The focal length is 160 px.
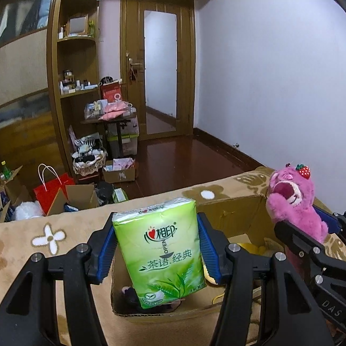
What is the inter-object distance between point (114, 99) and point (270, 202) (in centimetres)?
158.7

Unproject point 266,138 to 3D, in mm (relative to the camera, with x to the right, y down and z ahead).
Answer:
(815, -298, 1230)

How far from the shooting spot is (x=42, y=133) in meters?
0.93

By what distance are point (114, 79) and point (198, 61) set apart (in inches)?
42.15

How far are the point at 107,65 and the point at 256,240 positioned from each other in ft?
5.88

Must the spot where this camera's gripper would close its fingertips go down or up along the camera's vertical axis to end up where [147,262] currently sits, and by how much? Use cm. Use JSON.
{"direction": "down", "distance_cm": 1.8}

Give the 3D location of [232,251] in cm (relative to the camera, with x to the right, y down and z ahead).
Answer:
(3.1, 4.0, 7.4)

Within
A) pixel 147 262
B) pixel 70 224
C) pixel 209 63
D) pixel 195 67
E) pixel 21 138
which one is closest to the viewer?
pixel 147 262

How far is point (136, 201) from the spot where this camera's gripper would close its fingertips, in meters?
0.28

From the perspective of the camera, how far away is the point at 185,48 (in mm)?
1558

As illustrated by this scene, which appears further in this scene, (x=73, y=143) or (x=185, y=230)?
(x=73, y=143)

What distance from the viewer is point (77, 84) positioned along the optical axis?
100.4 centimetres

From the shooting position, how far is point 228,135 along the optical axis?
1665 mm

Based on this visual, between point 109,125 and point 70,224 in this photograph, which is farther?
point 109,125

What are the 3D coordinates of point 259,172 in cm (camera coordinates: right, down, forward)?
(31.0, 0.0, 52.6)

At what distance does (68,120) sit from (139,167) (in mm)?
747

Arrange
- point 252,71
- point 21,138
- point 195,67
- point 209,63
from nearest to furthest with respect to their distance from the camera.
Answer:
1. point 21,138
2. point 252,71
3. point 209,63
4. point 195,67

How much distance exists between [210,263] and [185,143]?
1968mm

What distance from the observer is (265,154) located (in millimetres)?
1289

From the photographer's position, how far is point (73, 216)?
0.33m

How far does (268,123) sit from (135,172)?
46.22 inches

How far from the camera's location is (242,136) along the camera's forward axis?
148.9cm

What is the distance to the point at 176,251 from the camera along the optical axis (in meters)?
0.09

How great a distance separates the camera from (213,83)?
5.373 feet

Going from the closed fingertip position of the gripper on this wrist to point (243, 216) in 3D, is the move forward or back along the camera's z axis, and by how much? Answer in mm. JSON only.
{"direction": "forward", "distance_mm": 140}

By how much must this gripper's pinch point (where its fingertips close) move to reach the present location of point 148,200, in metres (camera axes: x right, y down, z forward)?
(-0.048, 0.034, 0.270)

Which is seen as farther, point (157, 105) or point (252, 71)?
point (157, 105)
